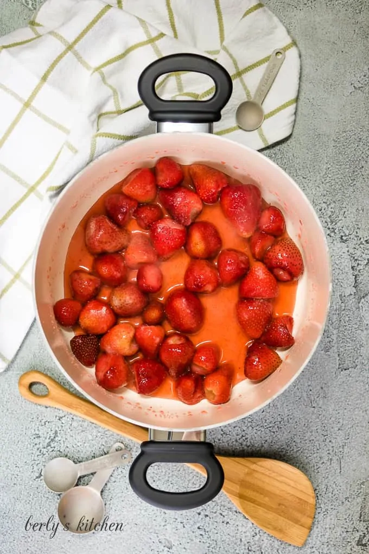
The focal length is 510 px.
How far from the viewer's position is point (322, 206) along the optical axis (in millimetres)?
837

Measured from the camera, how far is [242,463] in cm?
83

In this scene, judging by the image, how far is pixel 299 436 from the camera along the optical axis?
845mm

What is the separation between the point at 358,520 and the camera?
2.81 feet

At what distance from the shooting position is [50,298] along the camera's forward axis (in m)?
0.73

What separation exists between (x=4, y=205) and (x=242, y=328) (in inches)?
16.1

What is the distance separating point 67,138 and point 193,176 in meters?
0.20

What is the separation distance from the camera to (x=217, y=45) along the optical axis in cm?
80

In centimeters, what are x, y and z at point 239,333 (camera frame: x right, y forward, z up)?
(8, 75, -8)

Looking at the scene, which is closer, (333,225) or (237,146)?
(237,146)

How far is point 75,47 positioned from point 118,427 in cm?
59

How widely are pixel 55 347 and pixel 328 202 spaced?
0.49 meters

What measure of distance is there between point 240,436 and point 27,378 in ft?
1.18

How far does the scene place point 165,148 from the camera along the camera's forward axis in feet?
2.34

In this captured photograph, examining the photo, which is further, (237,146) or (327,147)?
(327,147)

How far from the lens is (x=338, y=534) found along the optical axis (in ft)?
2.80

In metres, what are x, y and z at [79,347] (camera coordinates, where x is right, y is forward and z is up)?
(-0.15, 0.73, -0.10)

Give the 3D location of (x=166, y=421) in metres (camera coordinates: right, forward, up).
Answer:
(-0.03, 0.73, -0.21)

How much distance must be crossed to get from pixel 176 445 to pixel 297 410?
0.94 feet

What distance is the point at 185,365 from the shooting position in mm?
736
